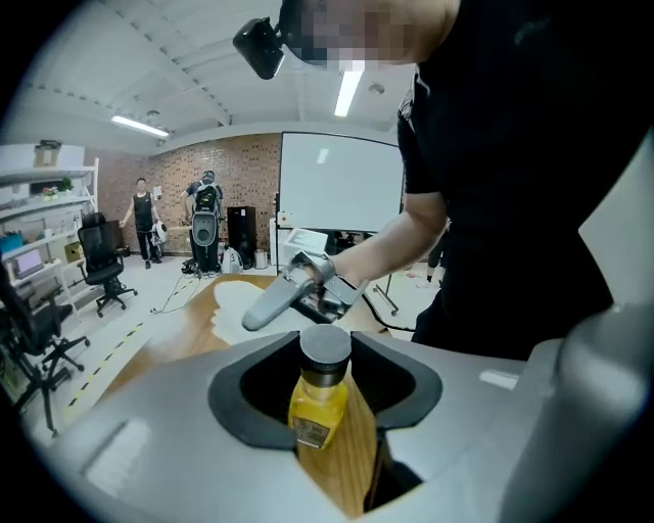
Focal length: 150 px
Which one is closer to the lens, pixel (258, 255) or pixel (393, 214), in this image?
pixel (393, 214)
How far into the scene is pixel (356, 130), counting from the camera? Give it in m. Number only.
2.64
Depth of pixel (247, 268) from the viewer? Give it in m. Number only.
2.55
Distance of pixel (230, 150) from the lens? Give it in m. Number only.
2.43
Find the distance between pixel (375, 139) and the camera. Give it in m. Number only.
2.73
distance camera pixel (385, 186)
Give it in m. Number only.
1.39
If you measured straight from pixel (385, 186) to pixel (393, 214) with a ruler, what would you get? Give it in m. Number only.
0.29
